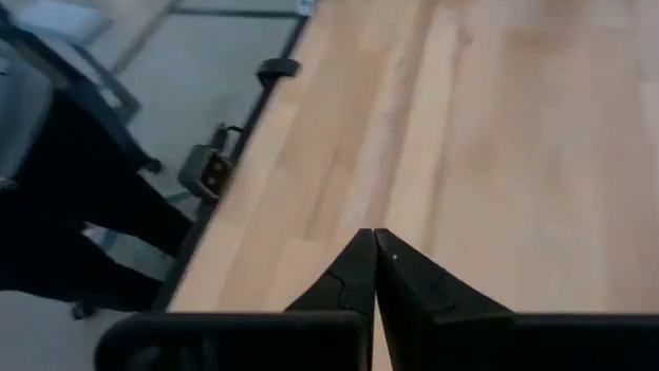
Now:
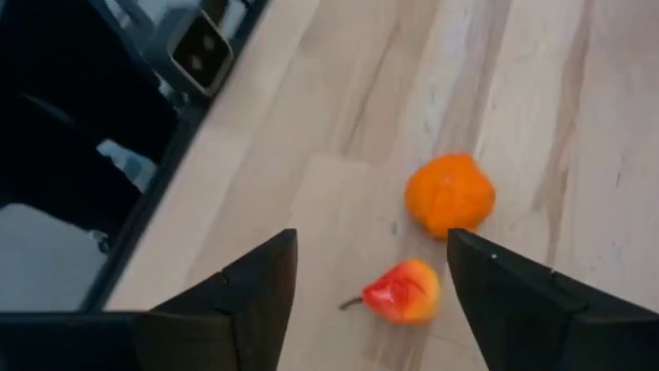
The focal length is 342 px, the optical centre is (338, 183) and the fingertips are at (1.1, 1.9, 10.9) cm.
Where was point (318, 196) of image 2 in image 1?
[292, 264]
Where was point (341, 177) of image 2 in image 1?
[305, 252]
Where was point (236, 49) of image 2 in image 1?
[233, 163]
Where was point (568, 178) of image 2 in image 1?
[433, 251]
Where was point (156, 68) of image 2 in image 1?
[187, 185]
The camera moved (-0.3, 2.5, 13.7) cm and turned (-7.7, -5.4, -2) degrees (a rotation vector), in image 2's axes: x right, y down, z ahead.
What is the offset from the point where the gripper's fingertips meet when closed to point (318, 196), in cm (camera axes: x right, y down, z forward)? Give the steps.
Match in image 1: (292, 264)
Lens distortion: small, but there's too little parallax to triangulate reliably
Depth ≈ 20.2 cm
Right of the camera = (x - centre x) * depth / focal length = (318 - 338) * 20.2 / 342 = -1.2 cm
Down from the camera = (y - centre y) * depth / focal length = (196 - 183) * 20.2 / 342 = 0.8 cm
From the fingertips = (right, down, depth) - fingertips = (-1.2, 0.8, 20.2) - (1.1, 1.9, 10.9) = (-2.3, -1.1, 9.3) cm
Would the fingertips close on that exact spot? no
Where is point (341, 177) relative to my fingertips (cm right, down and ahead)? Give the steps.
Match in image 1: (305, 252)
Lens distortion: small
Corrected for the turn = (305, 252) rotated by (7.7, 5.4, 2) degrees = (336, 204)
Shift in y = 204 - 177 = 27 px
Pixels from centre = 204 - 183 = 21 px
Depth = (focal length * move down - pixels from centre * move ahead) / shift = (342 * 2.5 - 21 * 13.7) / 27 = (855 - 287.7) / 27 = 567.3 / 27 = 21.0 cm
Right of the camera = (x - centre x) * depth / focal length = (341 - 338) * 21.0 / 342 = 0.2 cm
Down from the camera = (y - centre y) * depth / focal length = (177 - 183) * 21.0 / 342 = -0.4 cm
From the fingertips = (right, down, depth) - fingertips = (0.2, -0.4, 21.0) - (1.1, 1.9, 10.9) = (-0.9, -2.3, 10.1) cm
Would the fingertips close on that exact spot? no
